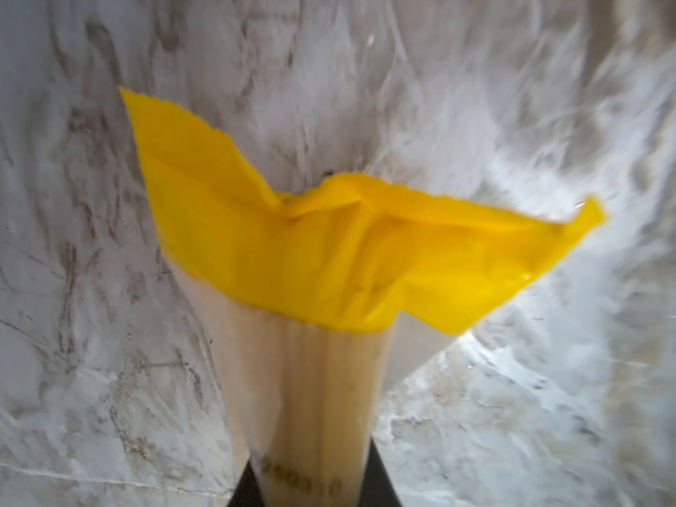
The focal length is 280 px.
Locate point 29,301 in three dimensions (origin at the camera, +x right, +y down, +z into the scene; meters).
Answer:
(-0.191, 0.027, 0.161)

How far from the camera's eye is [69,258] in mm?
146

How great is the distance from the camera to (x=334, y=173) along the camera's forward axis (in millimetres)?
109

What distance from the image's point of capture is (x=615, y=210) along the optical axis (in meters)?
0.10

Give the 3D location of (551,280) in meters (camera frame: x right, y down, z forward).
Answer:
(0.075, 0.009, 0.106)

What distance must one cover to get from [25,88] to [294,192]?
5.26 inches

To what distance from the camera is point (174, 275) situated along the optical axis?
13.4 centimetres

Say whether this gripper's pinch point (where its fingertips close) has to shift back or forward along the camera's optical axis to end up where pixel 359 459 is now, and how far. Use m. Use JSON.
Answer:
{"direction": "back", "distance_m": 0.020}

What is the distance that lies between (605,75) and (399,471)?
0.17 m

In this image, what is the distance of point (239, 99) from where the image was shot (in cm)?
10.8

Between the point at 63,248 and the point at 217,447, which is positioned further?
the point at 217,447

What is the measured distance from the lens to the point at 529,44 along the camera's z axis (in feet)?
0.29

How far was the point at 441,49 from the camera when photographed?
0.09 meters

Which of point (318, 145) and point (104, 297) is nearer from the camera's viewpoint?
point (318, 145)

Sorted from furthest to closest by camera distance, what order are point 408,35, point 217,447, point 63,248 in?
1. point 217,447
2. point 63,248
3. point 408,35

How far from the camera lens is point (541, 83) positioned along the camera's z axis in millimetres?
92

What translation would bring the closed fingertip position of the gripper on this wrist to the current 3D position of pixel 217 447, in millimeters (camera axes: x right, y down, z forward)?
(-67, 56, 73)

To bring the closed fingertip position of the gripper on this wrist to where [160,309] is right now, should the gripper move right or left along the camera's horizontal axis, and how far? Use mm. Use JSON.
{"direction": "left", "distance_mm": 87}

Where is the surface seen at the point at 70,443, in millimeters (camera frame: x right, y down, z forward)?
(-204, 135, 197)

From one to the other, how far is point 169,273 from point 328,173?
9.2cm

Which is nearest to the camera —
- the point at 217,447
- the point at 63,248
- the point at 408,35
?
the point at 408,35

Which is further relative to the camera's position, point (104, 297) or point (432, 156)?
point (104, 297)

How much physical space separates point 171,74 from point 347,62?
2.72 inches

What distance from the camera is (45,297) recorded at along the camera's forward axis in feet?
0.52

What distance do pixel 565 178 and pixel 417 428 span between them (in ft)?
0.36

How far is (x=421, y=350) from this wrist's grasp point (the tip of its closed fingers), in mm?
55

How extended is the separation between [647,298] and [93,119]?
22.3 centimetres
